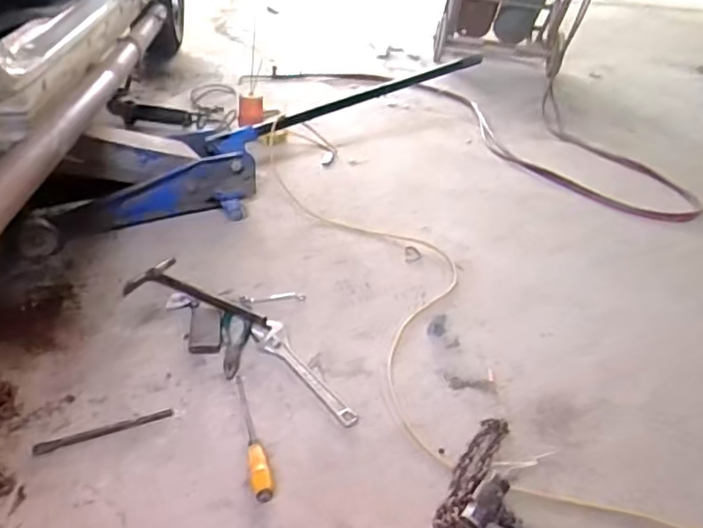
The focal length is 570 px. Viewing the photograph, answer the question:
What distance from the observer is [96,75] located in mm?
1319

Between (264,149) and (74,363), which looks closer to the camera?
(74,363)

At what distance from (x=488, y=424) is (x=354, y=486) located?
0.880 ft

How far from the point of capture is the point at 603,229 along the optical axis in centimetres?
169.2

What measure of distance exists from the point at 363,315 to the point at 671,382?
593 mm

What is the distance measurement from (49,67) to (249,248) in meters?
0.551

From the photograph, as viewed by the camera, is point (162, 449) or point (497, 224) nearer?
point (162, 449)

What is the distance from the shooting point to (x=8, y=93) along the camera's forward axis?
0.916 meters

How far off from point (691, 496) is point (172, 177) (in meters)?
1.338

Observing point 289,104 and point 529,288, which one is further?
point 289,104

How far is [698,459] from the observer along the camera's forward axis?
109.9cm

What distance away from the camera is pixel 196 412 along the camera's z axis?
0.976 m

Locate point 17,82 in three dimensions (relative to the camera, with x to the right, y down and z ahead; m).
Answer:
(-0.539, -0.293, 0.926)

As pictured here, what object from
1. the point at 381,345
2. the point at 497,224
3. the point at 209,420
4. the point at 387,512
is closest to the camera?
the point at 387,512

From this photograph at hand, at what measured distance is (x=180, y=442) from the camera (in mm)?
922

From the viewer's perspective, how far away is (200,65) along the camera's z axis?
2.472 m

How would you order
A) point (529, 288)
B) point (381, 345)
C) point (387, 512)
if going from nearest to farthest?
point (387, 512) < point (381, 345) < point (529, 288)

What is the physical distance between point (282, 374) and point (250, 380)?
0.058 meters

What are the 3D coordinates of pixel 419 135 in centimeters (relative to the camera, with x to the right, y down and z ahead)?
(26.0, -49.1, 219.4)

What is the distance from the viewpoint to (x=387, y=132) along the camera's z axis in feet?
7.364

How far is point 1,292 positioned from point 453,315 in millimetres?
939

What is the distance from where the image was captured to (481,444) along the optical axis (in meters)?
0.971

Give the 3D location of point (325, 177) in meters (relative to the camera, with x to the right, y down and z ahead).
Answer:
(-0.079, -0.265, 1.763)
